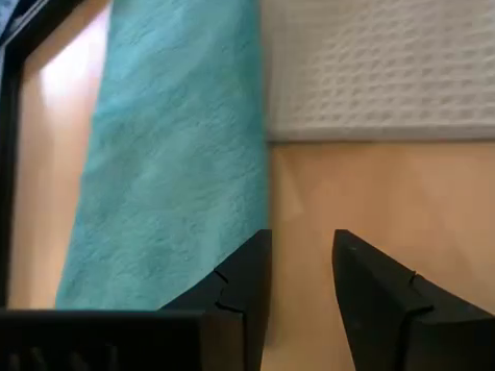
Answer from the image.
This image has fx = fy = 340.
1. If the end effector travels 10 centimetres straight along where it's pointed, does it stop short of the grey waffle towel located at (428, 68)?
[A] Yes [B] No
B
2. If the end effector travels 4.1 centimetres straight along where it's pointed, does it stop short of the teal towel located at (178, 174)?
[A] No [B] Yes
B
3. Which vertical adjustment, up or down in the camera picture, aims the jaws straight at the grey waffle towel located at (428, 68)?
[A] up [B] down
A
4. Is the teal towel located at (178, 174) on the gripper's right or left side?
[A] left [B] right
A
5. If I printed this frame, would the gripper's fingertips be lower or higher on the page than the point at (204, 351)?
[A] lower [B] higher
B
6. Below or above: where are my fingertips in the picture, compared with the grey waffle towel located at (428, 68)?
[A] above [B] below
B
